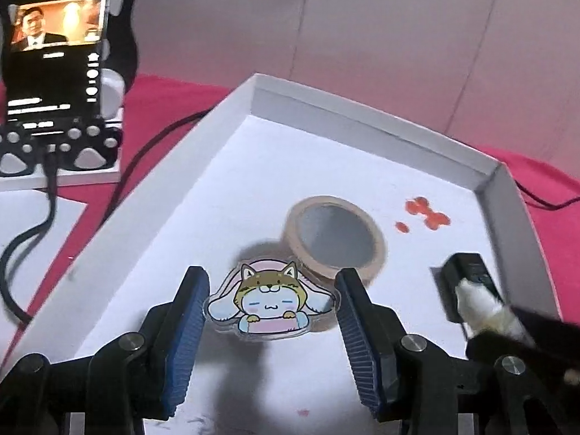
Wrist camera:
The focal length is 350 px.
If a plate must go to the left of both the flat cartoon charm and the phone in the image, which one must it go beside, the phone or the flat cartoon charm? the phone
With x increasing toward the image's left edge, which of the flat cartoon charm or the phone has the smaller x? the flat cartoon charm
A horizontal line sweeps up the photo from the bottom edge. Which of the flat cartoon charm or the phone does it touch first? the flat cartoon charm
